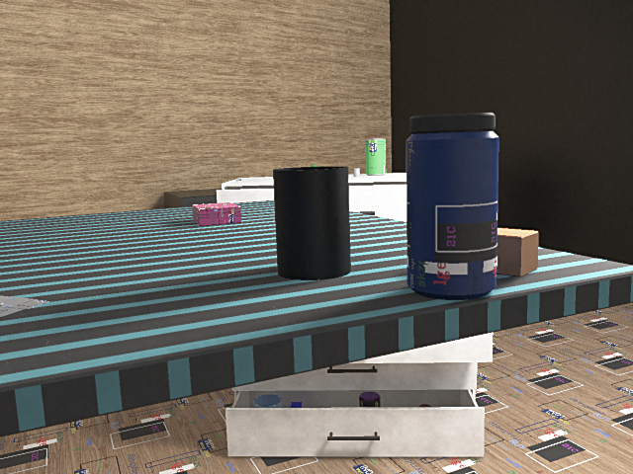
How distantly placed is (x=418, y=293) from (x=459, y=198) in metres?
0.092

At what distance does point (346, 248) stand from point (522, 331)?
2.410 m

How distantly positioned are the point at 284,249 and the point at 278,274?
33mm

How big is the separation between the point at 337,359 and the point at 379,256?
0.875 feet

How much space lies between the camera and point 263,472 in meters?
1.637

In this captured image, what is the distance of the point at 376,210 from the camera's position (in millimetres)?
1623

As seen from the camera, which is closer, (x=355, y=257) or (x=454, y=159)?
(x=454, y=159)

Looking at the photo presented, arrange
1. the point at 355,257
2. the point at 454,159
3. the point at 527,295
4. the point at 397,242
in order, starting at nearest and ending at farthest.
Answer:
the point at 454,159 < the point at 527,295 < the point at 355,257 < the point at 397,242

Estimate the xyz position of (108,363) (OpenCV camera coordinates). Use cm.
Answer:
(-13.2, 8.0, 36.3)

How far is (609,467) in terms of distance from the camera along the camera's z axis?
1.603 meters

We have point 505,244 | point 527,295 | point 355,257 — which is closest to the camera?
point 527,295

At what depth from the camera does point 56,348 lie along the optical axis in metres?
0.396

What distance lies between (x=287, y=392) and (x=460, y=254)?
1631mm

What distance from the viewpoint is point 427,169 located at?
465 mm

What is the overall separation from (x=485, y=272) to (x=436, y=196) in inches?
2.99

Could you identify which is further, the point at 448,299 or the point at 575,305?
the point at 575,305

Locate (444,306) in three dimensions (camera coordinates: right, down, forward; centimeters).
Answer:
(10.3, 5.6, 46.2)

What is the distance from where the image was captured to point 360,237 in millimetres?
812

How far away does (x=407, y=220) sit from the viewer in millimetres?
497

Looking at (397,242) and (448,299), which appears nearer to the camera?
(448,299)

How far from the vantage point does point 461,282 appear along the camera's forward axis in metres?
0.470

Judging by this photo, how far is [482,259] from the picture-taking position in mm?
471

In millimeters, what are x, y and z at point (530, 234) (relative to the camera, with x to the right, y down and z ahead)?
(208, -2, 558)
